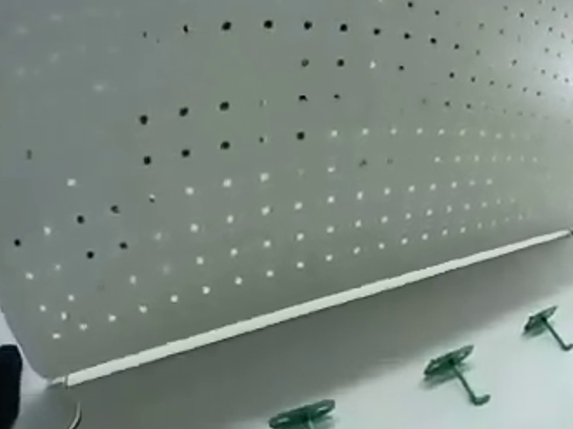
<question>The point at (490, 381) and the point at (419, 313): distance in mm? No need to be exact.</question>
<answer>95</answer>
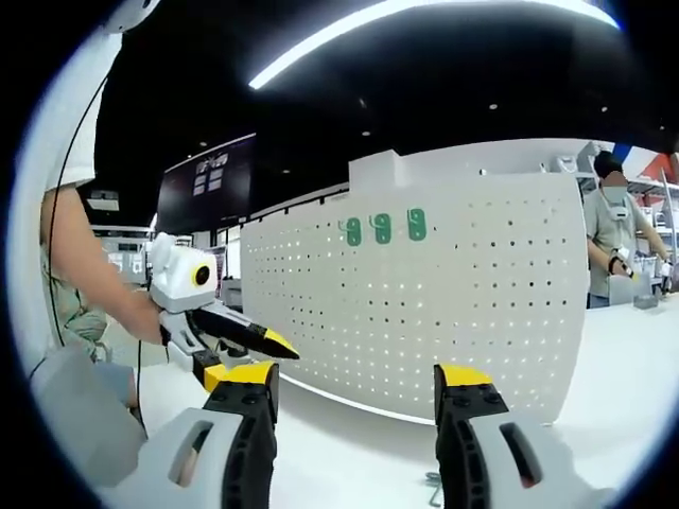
<question>The point at (275, 344) and the point at (376, 116): distance in mm? No need to be exact.</question>
<answer>2801</answer>
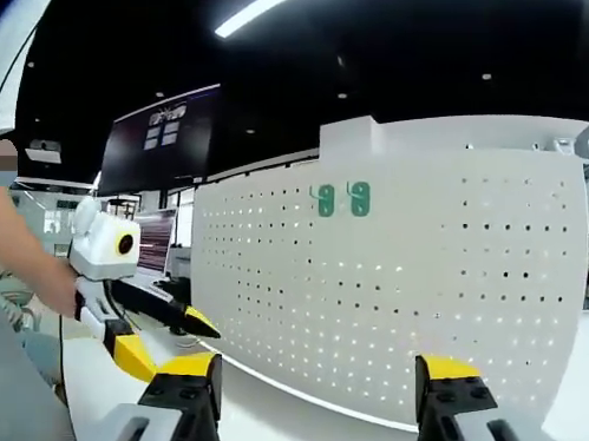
<question>The point at (394, 407) and the point at (381, 173): distance in mm? No need to be exact.</question>
<answer>313</answer>
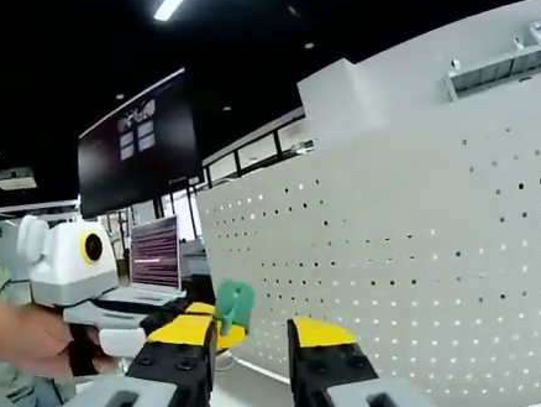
<question>The point at (311, 135) and the point at (87, 152): distance in mm? No need to be exact.</question>
<answer>2573</answer>
